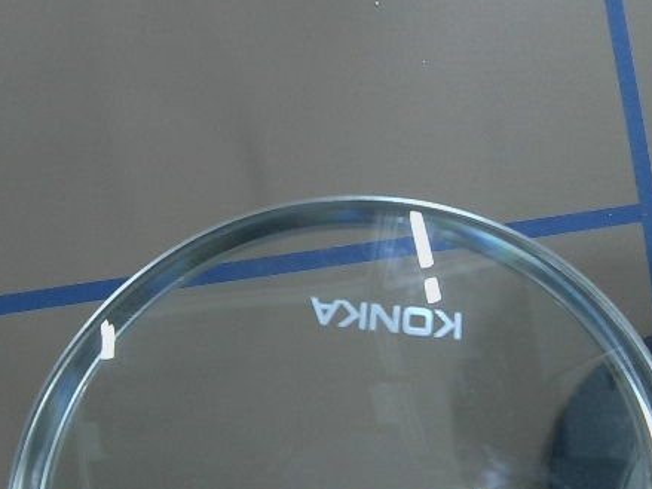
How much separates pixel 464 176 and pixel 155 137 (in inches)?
6.41

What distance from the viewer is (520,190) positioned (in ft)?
1.256

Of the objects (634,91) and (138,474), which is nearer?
(138,474)

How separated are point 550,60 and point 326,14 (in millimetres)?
123

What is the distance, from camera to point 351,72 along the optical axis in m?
0.382

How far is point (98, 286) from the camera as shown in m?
0.384

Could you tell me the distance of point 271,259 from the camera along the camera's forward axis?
0.374m

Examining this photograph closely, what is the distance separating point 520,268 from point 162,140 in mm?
223

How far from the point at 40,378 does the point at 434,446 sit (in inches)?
8.81

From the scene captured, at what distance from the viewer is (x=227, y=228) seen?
0.218 metres

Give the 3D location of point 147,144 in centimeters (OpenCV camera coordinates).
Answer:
(-9.2, -5.2, 38.3)

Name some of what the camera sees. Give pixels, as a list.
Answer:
- lid (357, 390)

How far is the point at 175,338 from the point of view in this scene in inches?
10.08

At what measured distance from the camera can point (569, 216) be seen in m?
0.383

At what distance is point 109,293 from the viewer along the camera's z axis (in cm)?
38.5

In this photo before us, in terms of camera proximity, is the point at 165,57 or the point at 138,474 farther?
the point at 165,57

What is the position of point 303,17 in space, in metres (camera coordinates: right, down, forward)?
(-0.012, -0.120, 0.382)
